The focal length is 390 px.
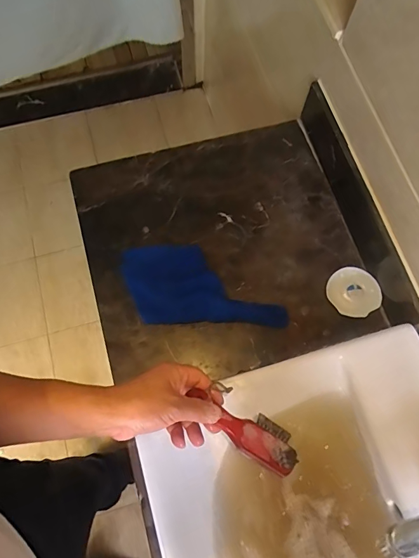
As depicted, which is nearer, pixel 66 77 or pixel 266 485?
pixel 266 485

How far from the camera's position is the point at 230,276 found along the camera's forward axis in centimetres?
72.9

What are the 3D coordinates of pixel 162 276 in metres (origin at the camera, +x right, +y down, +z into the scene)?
(-0.087, -0.005, 0.726)

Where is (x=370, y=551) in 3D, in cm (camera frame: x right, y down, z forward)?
(21.3, 36.0, 51.9)

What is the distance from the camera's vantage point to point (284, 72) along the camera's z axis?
1504 mm

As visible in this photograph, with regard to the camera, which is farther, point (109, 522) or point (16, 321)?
point (16, 321)

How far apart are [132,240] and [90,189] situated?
13.9 centimetres

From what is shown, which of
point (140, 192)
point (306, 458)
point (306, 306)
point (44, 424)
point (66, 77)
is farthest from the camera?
point (66, 77)

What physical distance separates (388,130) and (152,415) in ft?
1.84

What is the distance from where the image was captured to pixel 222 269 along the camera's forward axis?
730 mm

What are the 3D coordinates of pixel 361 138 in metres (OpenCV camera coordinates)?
(0.278, -0.257, 0.716)

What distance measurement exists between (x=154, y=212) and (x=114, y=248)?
4.16 inches

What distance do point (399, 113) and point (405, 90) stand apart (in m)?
0.03

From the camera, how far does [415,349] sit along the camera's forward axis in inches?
21.79

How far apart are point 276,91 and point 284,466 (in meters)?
1.48

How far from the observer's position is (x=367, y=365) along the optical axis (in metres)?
0.56

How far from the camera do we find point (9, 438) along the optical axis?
1.356 feet

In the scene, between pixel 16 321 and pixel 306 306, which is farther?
pixel 16 321

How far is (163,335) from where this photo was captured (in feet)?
2.28

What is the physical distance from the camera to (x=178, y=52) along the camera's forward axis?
1634 millimetres

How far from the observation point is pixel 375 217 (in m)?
0.68

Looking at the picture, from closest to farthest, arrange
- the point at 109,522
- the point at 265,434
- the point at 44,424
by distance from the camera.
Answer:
the point at 44,424
the point at 265,434
the point at 109,522

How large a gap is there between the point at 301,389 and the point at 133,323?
1.018ft
